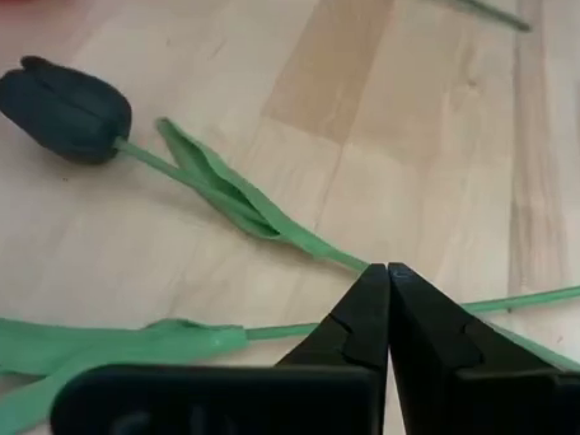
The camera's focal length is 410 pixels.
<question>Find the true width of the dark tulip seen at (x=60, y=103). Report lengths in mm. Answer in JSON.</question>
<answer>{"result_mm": 33}</answer>
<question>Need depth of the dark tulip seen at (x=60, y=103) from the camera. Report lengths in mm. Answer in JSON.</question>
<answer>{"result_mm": 160}</answer>
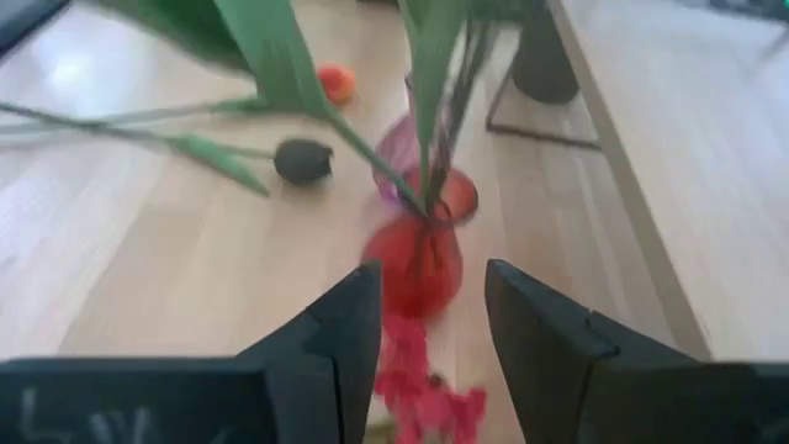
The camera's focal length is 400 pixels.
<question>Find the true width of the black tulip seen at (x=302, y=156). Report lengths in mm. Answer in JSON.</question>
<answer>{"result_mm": 43}</answer>
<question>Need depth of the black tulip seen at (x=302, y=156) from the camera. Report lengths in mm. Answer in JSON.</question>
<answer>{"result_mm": 308}</answer>
